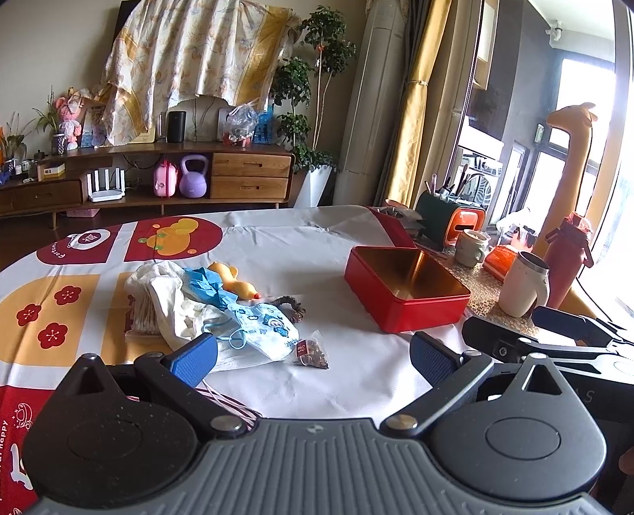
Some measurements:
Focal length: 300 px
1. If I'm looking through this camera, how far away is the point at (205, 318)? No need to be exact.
14 inches.
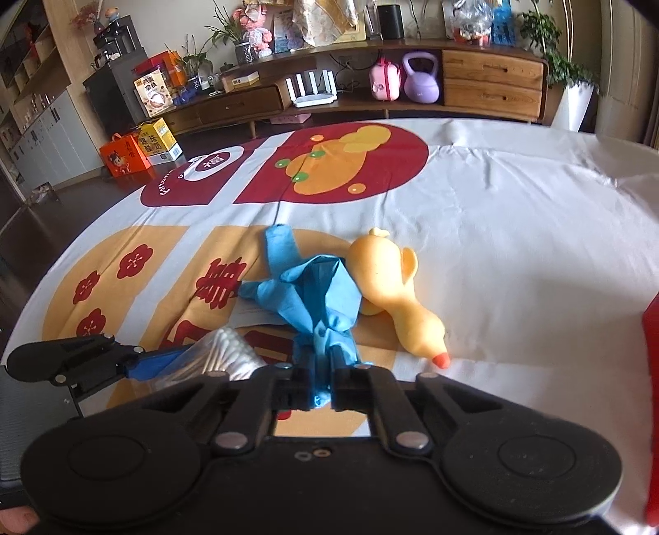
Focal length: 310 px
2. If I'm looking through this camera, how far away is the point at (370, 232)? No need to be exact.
9 inches.
